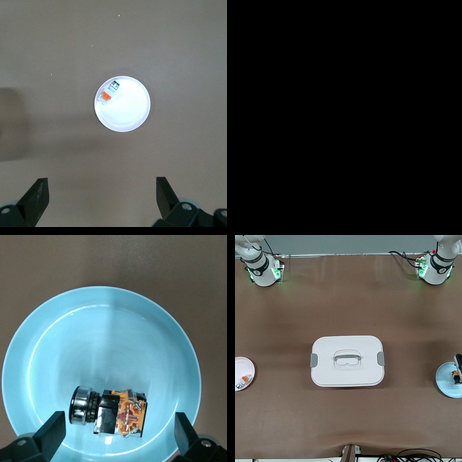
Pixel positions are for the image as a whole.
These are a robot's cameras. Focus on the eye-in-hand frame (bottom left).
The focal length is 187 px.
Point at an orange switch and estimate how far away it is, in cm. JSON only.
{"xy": [113, 413], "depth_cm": 15.9}
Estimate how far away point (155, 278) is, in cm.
18.6
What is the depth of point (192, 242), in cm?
18.2
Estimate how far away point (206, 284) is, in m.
0.185
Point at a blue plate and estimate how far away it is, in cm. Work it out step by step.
Position in the image: (48, 355)
Opposite edges: (2, 375), (200, 375)
Apparent size = 200 − 2 = 198 px
Physical size ≈ 18.4 cm
Distance = focal length × physical size ÷ apparent size = 187 × 18.4 ÷ 198 = 17.4 cm
